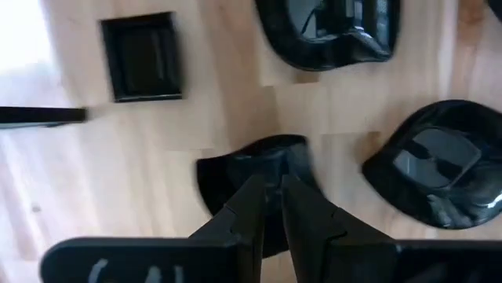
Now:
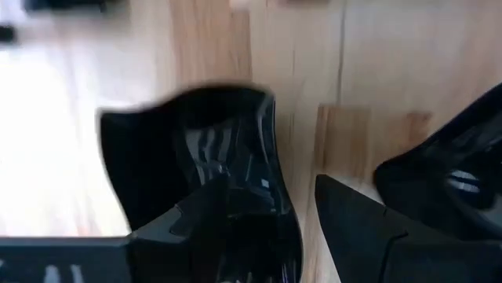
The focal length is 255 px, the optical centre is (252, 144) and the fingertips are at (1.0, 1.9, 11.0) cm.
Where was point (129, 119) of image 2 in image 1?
[211, 160]
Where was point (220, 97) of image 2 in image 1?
[272, 142]
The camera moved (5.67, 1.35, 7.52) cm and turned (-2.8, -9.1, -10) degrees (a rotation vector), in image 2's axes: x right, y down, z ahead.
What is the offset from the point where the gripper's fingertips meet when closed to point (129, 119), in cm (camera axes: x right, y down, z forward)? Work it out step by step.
Same point in image 1: (211, 160)
Lens distortion: small
Corrected for the turn = (211, 160) rotated by (2.8, 9.1, 10) degrees = (251, 144)
Parallax in x = 251 − 129 = 122 px
Pixels from centre = 251 − 252 = -1 px
Depth = (focal length × move right − pixels from centre × move ahead) / parallax = (255 × 5.67 − (-1) × 7.52) / 122 = (1445.85 − (-7.52)) / 122 = 1453.37 / 122 = 11.9 cm
Right of the camera = (x − centre x) × depth / focal length = (129 − 252) × 11.9 / 255 = -5.7 cm
Down from the camera = (y − centre y) × depth / focal length = (119 − 144) × 11.9 / 255 = -1.2 cm
From the fingertips = (right, down, depth) − fingertips = (-5.7, -1.2, 11.9) − (1.0, 1.9, 11.0) = (-6.7, -3.1, 0.9) cm
Between the fingers? no
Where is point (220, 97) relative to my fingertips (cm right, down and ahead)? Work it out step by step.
Same point in image 1: (272, 142)
Lens distortion: small
Corrected for the turn = (272, 142) rotated by (2.8, 9.1, 10) degrees = (315, 137)
Parallax in x = 315 − 220 = 95 px
Pixels from centre = 315 − 252 = 63 px
Depth = (focal length × move right − pixels from centre × move ahead) / parallax = (255 × 5.67 − 63 × 7.52) / 95 = (1445.85 − 473.76) / 95 = 972.09 / 95 = 10.2 cm
Right of the camera = (x − centre x) × depth / focal length = (220 − 252) × 10.2 / 255 = -1.3 cm
Down from the camera = (y − centre y) × depth / focal length = (97 − 144) × 10.2 / 255 = -1.9 cm
From the fingertips = (right, down, depth) − fingertips = (-1.3, -1.9, 10.2) − (1.0, 1.9, 11.0) = (-2.3, -3.8, -0.8) cm
Between the fingers? no
